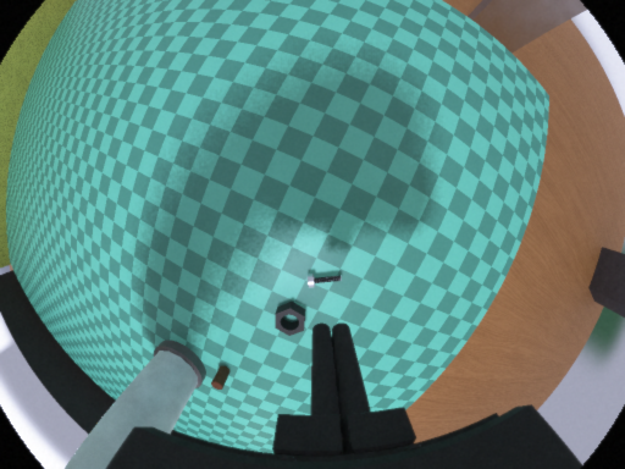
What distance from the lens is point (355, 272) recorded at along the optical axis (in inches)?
9.14

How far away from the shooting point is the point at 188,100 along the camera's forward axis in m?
0.20

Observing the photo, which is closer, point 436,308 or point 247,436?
point 436,308

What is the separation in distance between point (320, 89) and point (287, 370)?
13.55 inches

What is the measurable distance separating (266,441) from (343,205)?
0.47 meters

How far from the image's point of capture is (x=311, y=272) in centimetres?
23.3

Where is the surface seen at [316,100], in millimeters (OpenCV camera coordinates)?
(4, -138, 200)

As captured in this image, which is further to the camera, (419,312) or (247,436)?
(247,436)

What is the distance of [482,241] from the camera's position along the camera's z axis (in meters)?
0.22

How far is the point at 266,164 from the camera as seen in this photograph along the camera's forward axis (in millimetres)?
213

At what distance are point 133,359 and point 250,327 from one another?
0.29 m

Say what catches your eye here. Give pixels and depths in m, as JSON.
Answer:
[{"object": "nut", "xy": [286, 324], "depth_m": 0.237}, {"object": "bolt", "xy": [321, 279], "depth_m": 0.223}, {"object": "cylinder", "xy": [220, 378], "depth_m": 0.236}]

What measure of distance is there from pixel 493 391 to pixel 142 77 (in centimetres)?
251.4

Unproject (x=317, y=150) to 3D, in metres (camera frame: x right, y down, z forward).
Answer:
(0.005, -0.083, 0.210)

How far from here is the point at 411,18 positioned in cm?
17.1

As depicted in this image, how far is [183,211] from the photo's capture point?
223mm

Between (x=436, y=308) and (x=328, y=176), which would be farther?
(x=436, y=308)

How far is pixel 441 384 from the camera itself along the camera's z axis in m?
1.02
